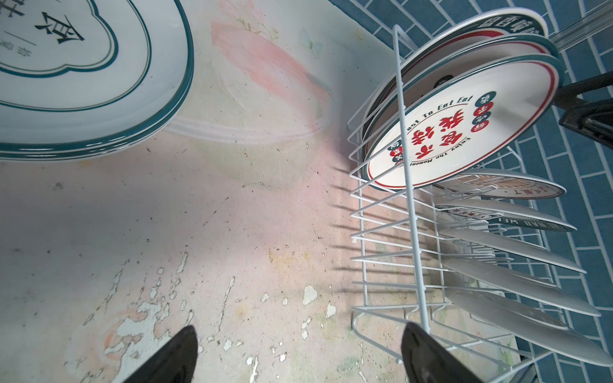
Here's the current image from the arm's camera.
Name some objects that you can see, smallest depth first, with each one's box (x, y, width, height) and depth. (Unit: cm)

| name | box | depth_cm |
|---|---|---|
| white plate | [0, 0, 193, 161] | 15.5 |
| white plate | [364, 7, 184, 113] | 19.0 |
| white plate | [365, 34, 194, 103] | 21.0 |
| white plate | [364, 54, 199, 136] | 24.5 |
| white plate | [435, 169, 131, 30] | 26.2 |

